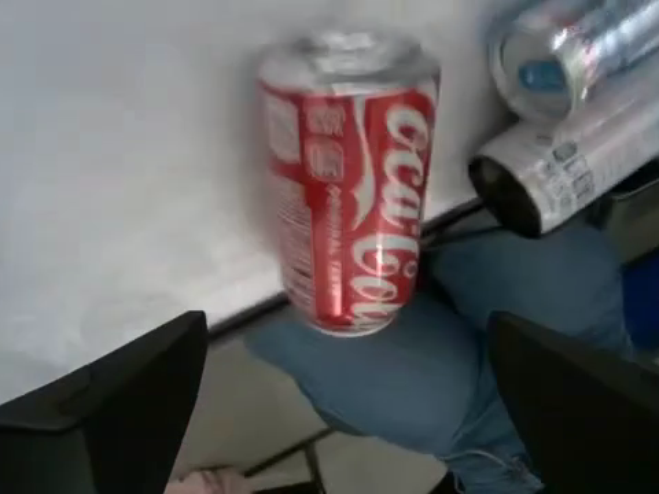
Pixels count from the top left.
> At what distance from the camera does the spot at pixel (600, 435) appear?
7.3 centimeters.
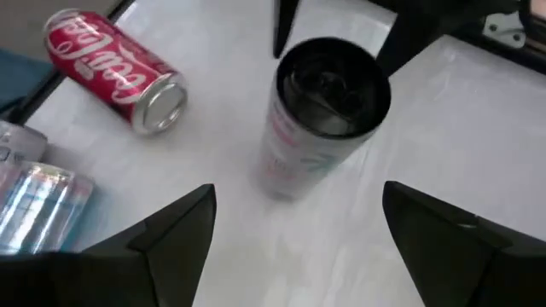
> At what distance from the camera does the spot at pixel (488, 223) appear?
6.9 centimeters.
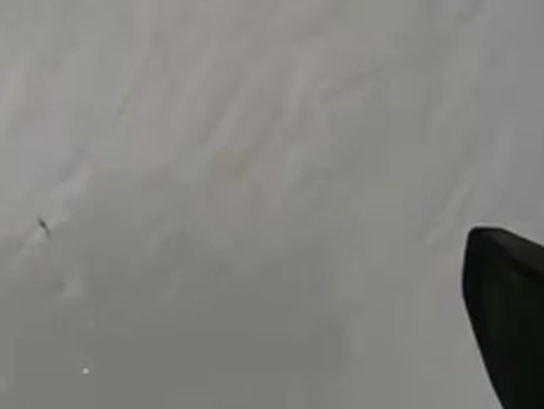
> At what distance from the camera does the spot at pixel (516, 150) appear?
21.9 centimeters.
